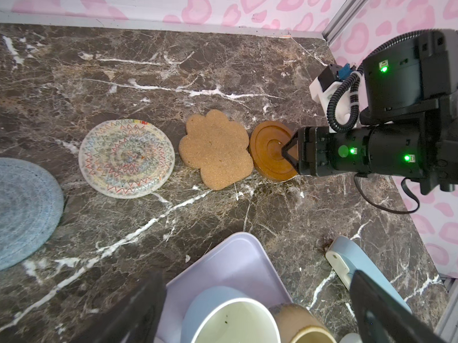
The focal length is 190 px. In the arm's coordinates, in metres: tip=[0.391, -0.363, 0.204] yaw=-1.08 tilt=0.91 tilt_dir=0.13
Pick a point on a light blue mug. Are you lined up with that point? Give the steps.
Light blue mug: at (226, 317)
Spot straight below the gripper: (195, 262)
Gap right in the image ≈ 0.047 m
Gap up in the image ≈ -0.063 m
Image right, in the arm's axes = (cos(yaw), sin(yaw)) = (cos(-1.08), sin(-1.08)) = (0.471, -0.882)
Image up, in the arm's axes = (-sin(yaw), cos(yaw)) = (0.882, 0.471)
Move = gap right × image right + gap up × image up = 0.047 × (0.471, -0.882) + (-0.063) × (0.882, 0.471) = (-0.033, -0.071) m
Target = tip + move = (0.391, -0.363) + (-0.033, -0.071) = (0.358, -0.434) m
Length of the move = √((-0.033)² + (-0.071)²) = 0.078 m
Lined up (within 0.02 m)? 0.078 ≥ 0.02, so no
